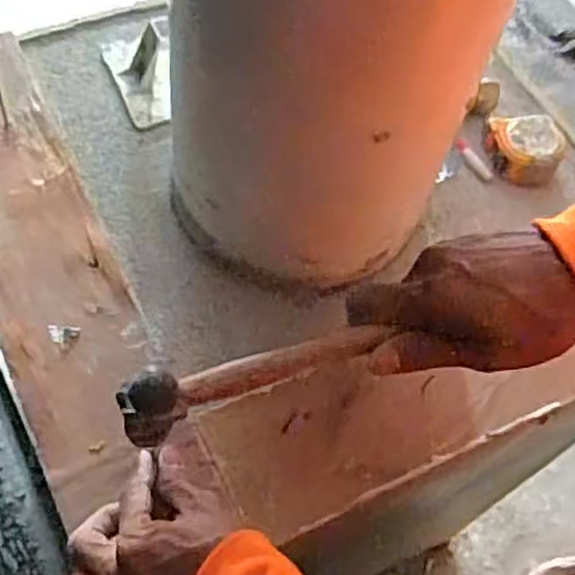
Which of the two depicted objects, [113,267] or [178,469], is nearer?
[178,469]

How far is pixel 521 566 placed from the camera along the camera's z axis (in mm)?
1374

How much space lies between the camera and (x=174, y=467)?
526 mm

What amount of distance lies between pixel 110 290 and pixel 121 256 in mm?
33

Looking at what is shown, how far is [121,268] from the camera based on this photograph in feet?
2.031

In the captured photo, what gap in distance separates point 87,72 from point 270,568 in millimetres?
494

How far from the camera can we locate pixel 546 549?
1.390m

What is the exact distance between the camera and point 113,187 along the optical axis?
0.661m

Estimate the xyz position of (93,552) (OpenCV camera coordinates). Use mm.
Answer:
(-121, 165, 478)

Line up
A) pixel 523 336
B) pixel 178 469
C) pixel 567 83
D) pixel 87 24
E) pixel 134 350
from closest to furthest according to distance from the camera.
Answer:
pixel 523 336 → pixel 178 469 → pixel 134 350 → pixel 87 24 → pixel 567 83

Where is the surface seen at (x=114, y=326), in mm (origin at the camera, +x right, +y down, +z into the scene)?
(-134, 30, 591)

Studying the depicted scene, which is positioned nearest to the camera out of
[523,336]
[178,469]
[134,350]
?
[523,336]

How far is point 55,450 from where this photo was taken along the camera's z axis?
21.10 inches

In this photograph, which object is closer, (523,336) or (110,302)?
(523,336)

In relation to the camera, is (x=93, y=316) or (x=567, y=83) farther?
(x=567, y=83)

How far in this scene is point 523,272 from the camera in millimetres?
423

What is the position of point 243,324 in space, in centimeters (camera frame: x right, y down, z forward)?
(-3.5, 3.0, 61.7)

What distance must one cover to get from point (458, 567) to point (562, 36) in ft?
4.371

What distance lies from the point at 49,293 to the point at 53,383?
7.5 cm

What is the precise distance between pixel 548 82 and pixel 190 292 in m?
1.574

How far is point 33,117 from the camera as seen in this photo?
681 mm

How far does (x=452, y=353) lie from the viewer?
16.86 inches

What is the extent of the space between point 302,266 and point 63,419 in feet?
0.713
